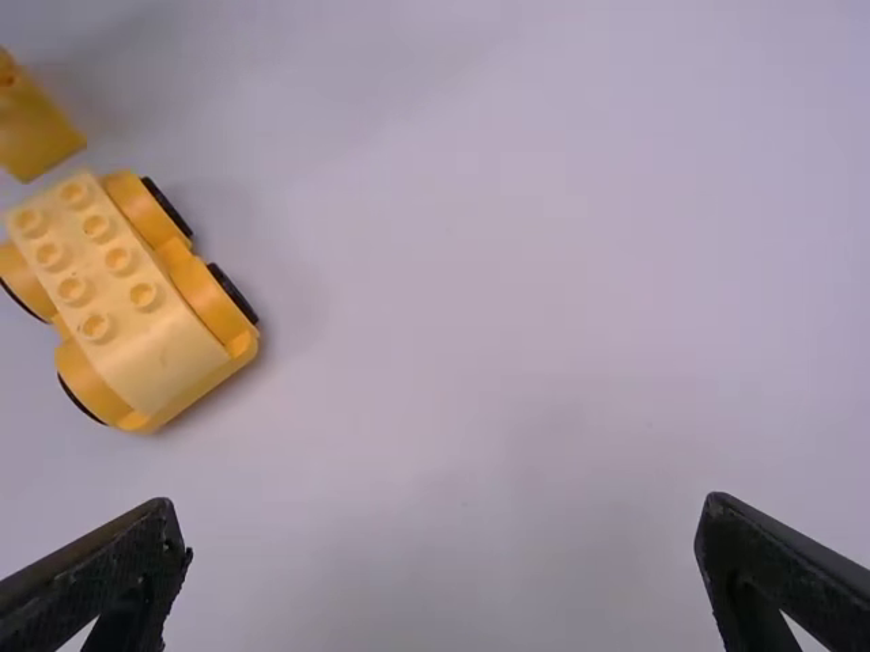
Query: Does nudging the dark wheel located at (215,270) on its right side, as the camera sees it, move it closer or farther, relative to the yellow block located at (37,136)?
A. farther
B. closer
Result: B
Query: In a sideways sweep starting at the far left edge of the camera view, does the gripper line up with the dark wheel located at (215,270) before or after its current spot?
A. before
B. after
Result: A
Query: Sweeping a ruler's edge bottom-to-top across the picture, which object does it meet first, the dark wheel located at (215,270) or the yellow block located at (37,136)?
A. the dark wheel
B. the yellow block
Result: A
